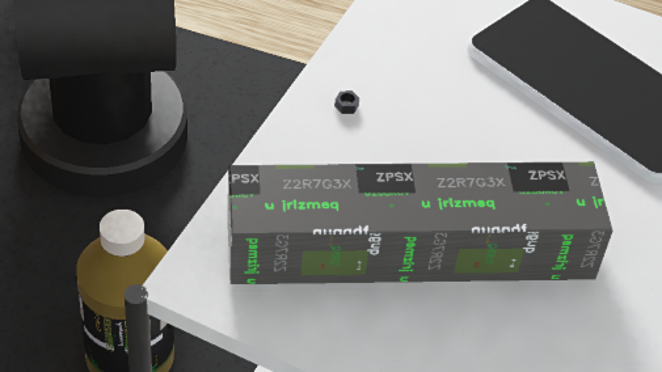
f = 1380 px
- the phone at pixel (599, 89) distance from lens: 82.9 centimeters
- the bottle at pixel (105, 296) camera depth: 92.4 centimeters
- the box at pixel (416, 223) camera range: 70.5 centimeters
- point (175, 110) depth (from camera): 114.8 centimeters
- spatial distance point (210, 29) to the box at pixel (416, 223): 176.8 centimeters
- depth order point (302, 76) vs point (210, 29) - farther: point (210, 29)
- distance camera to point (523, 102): 82.9 centimeters
